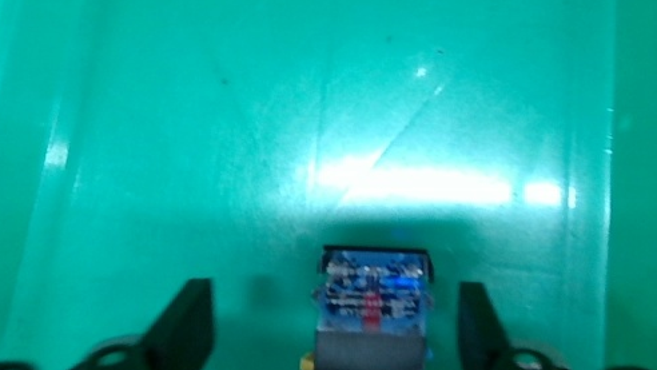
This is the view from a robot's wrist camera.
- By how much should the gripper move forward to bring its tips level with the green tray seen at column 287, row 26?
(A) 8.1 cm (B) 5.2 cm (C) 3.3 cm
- (B)
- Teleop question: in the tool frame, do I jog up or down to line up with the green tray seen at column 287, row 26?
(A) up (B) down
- (A)
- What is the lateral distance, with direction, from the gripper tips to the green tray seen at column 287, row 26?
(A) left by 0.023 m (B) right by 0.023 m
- (A)
